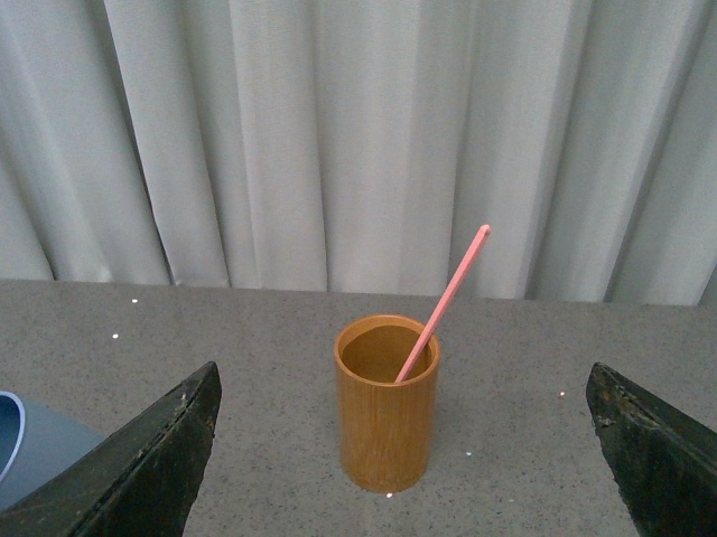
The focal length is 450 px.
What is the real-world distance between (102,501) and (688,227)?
2.270ft

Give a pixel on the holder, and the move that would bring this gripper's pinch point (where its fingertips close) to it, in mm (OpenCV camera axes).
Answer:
(387, 415), offset (13, 81, 225)

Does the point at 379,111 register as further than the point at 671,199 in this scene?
No

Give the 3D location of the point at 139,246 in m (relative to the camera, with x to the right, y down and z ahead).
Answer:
(-0.305, -0.038, 0.617)

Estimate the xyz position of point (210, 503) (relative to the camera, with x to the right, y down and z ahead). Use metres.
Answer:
(-0.124, 0.192, 0.368)

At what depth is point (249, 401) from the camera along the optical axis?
1.521ft

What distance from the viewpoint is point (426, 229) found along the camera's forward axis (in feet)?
1.909

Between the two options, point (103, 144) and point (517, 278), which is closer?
point (103, 144)

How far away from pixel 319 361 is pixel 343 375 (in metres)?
0.191

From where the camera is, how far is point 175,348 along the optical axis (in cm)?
53.5

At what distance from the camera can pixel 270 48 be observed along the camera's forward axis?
46.6cm

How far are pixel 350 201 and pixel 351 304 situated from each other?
139mm

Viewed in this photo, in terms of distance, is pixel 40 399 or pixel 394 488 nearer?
pixel 394 488

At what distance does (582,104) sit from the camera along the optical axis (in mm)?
531

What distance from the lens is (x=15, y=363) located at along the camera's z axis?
1.685 ft

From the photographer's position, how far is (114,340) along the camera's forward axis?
54.7 centimetres

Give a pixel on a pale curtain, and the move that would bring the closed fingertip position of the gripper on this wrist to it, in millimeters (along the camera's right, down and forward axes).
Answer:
[337, 134], offset (-33, -193, 444)

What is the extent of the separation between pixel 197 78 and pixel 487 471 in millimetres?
523

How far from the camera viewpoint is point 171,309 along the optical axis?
1.967ft
